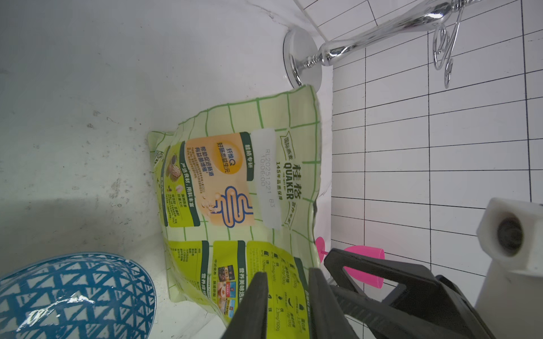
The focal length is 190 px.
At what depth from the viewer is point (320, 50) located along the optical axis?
0.435 m

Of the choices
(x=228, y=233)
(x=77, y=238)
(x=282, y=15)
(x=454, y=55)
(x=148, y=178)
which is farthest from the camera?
(x=454, y=55)

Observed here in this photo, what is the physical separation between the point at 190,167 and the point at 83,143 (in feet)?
0.387

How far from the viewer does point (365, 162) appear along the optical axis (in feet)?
1.975

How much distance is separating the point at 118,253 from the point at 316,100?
25.1cm

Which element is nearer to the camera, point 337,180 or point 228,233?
point 228,233

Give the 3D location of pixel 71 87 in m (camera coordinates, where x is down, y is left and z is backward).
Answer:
(-0.073, 0.196, -0.179)

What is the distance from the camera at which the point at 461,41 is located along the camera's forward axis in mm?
475

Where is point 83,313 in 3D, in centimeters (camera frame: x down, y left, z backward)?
(12.3, 18.0, -17.4)

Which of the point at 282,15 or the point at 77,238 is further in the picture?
the point at 282,15

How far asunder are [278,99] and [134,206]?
212mm

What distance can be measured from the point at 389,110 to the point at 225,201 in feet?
1.925

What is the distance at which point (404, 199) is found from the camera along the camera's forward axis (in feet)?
1.756

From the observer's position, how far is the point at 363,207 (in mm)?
603

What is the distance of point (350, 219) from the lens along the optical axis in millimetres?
627

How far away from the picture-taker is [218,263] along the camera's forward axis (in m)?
0.159

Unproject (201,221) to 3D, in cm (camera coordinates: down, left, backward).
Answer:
(4.2, 6.9, -16.8)

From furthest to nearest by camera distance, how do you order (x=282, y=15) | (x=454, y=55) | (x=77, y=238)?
(x=454, y=55)
(x=282, y=15)
(x=77, y=238)

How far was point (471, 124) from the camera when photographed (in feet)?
1.492

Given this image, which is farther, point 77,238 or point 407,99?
point 407,99

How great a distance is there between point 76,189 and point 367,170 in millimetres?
628

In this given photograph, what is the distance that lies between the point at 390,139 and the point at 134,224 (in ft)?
2.026

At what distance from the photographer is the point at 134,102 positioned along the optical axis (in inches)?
8.53
